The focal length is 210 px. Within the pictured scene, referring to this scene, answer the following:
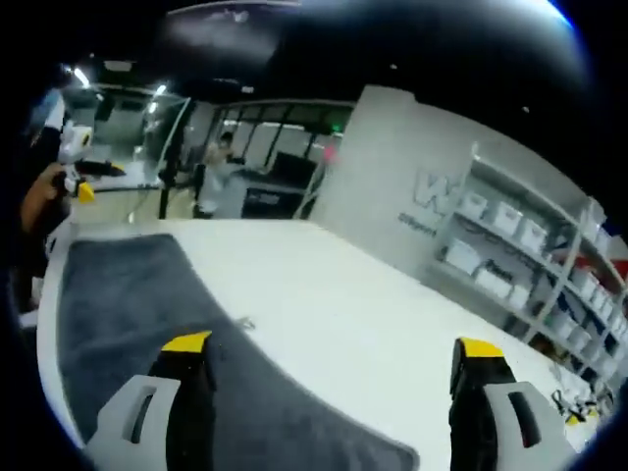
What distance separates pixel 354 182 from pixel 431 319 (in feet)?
7.551

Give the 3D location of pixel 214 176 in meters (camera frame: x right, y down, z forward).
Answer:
(-1.429, -0.869, 2.270)

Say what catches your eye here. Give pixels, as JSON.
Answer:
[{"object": "towel", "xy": [128, 314]}]

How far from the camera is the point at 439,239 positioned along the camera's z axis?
194.0 centimetres

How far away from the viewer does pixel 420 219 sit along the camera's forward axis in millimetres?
2319

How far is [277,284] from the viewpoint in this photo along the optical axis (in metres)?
0.482

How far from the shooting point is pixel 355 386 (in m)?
0.276

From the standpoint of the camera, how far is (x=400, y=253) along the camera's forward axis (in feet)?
8.075

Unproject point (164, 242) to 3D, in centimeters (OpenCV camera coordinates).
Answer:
(-42.1, -0.4, 41.9)

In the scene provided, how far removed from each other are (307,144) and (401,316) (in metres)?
3.840

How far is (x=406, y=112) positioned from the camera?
2.190 meters

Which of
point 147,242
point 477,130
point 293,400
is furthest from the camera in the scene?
point 477,130

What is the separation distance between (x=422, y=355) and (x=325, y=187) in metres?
2.635

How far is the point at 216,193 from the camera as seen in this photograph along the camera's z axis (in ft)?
7.467

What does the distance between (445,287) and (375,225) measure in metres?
1.196

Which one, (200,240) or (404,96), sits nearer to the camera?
(200,240)

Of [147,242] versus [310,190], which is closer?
[147,242]

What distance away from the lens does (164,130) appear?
0.392 meters
